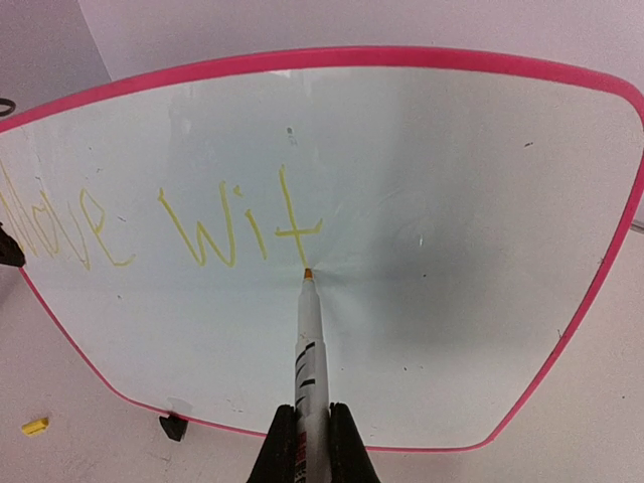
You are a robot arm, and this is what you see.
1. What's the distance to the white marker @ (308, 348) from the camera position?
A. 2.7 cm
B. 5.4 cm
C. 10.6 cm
C.
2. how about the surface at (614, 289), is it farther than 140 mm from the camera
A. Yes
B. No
A.
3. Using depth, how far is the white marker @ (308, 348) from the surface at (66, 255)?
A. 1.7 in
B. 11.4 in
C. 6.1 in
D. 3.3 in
C.
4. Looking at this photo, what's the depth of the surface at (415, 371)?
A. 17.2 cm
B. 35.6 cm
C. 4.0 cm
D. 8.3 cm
A.
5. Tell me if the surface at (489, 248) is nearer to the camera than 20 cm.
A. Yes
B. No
A.
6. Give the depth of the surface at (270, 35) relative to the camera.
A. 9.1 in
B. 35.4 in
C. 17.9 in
C.
